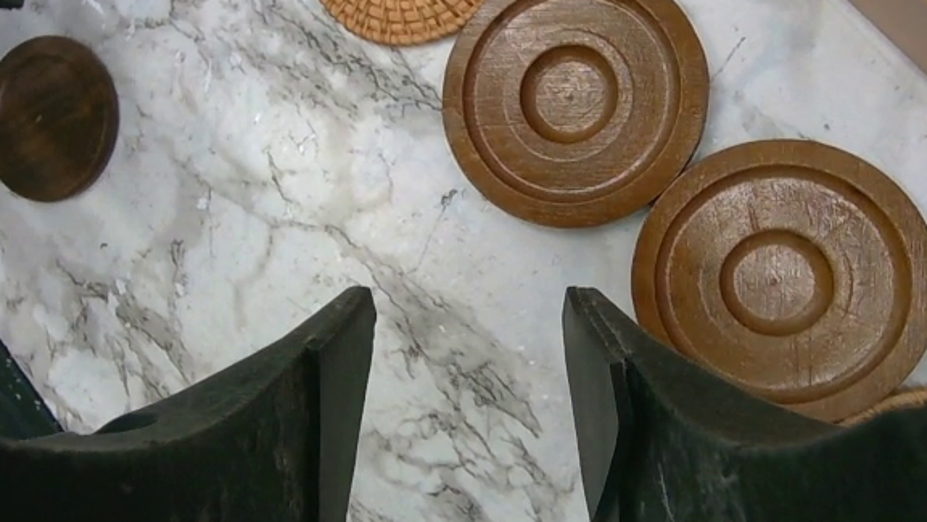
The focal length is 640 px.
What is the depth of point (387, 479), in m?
0.293
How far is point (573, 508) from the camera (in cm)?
27.0
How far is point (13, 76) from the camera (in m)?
0.343
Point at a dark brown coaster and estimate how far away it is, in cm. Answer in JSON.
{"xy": [49, 100], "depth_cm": 33.7}
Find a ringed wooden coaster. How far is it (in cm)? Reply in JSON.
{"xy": [789, 273], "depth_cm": 24.2}
